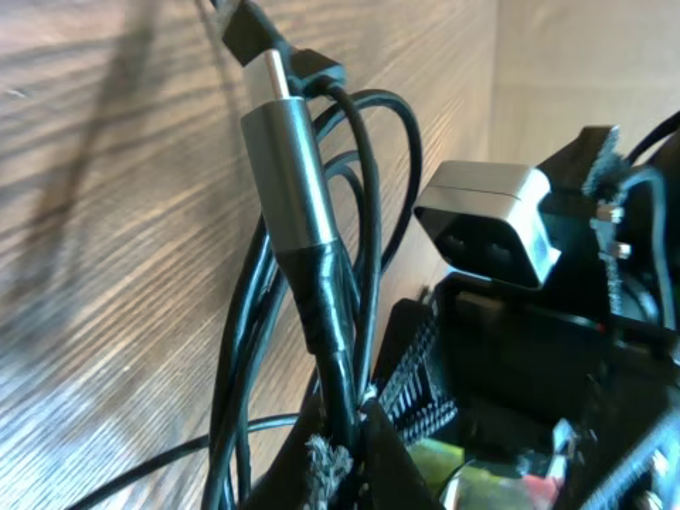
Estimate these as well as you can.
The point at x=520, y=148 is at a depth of 83.5 cm.
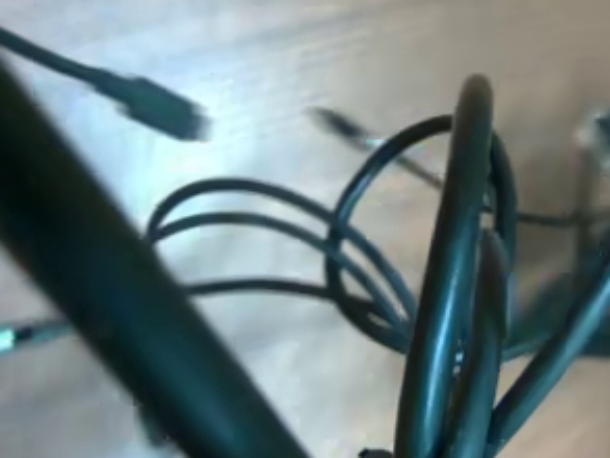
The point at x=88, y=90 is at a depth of 37.0 cm.
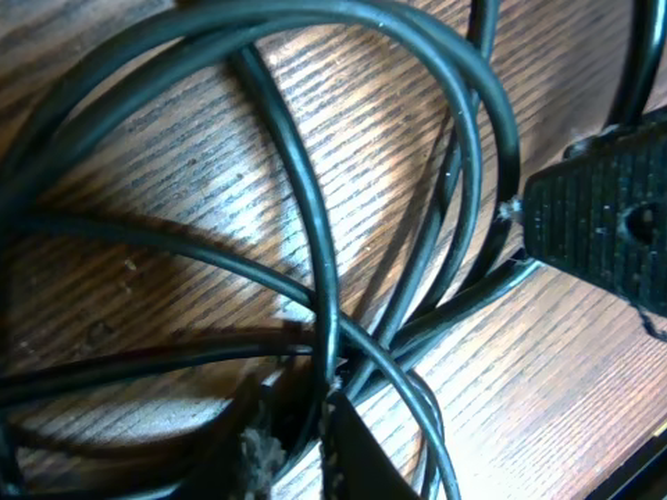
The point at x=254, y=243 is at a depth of 8.7 cm.
